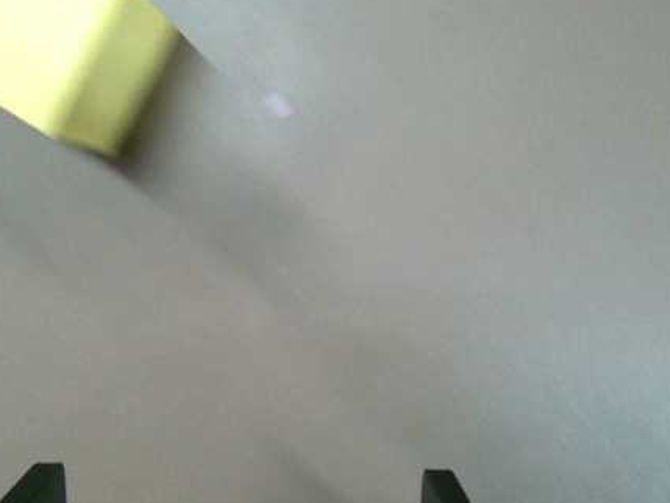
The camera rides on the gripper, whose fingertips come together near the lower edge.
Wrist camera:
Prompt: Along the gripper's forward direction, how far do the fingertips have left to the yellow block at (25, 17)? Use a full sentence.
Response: In the pointing direction, the distance still to close between the jaws and the yellow block at (25, 17) is 0.064 metres.

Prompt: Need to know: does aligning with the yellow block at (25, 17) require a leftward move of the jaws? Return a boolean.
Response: true

